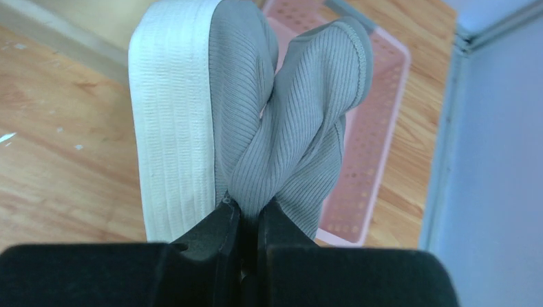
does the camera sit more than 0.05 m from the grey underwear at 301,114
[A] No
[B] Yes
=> [B] Yes
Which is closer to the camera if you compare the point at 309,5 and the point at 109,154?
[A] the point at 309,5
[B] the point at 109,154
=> [B] the point at 109,154
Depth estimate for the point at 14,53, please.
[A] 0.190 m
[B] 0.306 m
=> [B] 0.306 m
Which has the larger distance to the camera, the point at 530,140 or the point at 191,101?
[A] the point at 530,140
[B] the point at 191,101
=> [A] the point at 530,140
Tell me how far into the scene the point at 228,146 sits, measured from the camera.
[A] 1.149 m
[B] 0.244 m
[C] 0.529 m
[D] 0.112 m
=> [D] 0.112 m
